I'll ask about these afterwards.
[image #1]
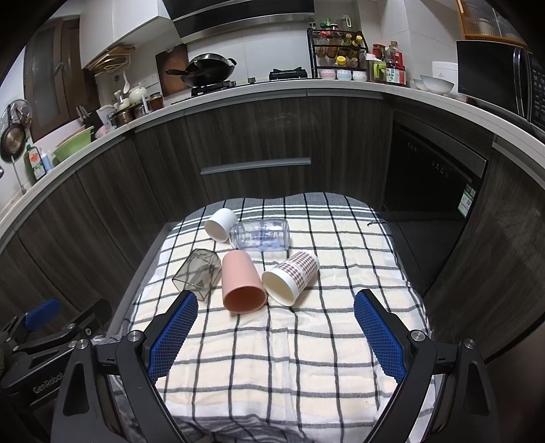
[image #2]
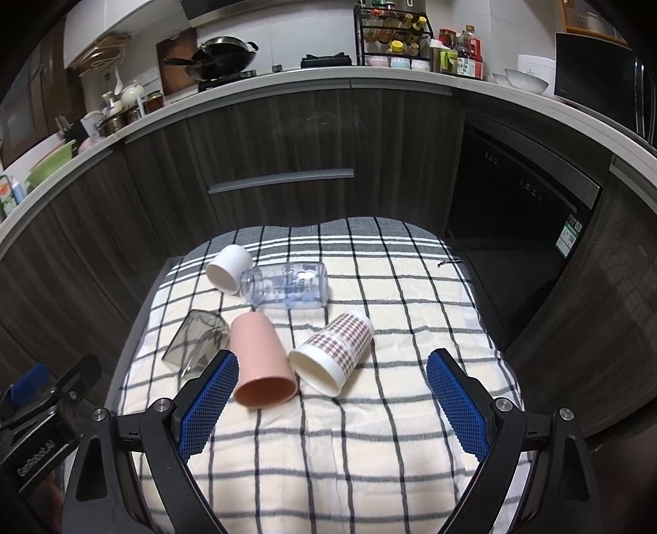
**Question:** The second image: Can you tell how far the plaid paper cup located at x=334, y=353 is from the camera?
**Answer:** 262 mm

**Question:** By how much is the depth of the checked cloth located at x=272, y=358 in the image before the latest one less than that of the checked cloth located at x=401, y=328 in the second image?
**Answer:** 60 mm

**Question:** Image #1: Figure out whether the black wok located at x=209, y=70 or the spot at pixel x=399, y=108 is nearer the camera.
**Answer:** the spot at pixel x=399, y=108

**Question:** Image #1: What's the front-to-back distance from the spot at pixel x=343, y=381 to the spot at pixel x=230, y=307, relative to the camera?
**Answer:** 100 mm

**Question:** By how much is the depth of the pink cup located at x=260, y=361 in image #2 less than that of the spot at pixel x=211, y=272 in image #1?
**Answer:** 158 mm

